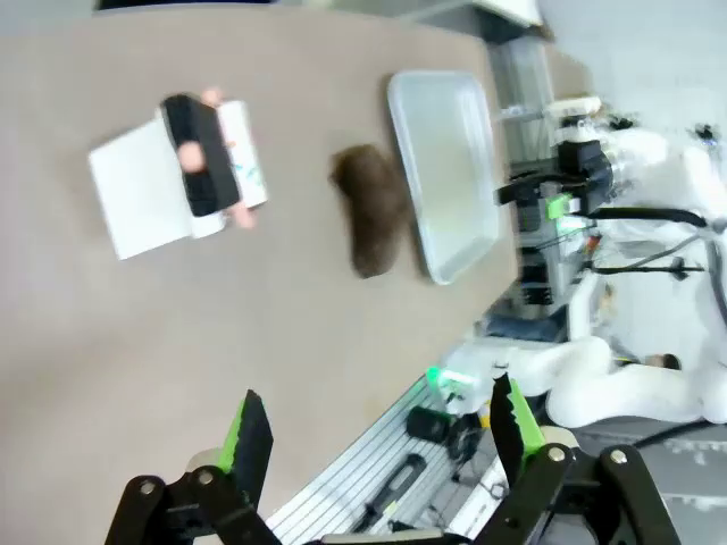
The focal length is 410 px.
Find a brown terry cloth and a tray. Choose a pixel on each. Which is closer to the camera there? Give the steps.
Brown terry cloth: at (372, 186), depth ~ 51.4 cm
Tray: at (440, 114), depth ~ 70.6 cm
Compare the depths: 51.4 < 70.6
Closer: brown terry cloth
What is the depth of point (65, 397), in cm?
28.7
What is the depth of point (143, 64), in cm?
31.7
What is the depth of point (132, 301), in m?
0.339
